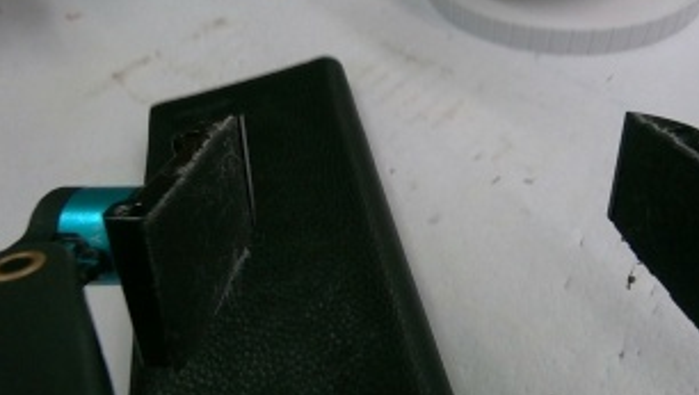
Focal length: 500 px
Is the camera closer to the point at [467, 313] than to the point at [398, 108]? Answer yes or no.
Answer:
yes
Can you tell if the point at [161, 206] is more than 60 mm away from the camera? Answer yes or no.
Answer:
yes
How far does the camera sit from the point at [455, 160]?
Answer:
213 mm
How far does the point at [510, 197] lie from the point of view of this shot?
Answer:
197 mm
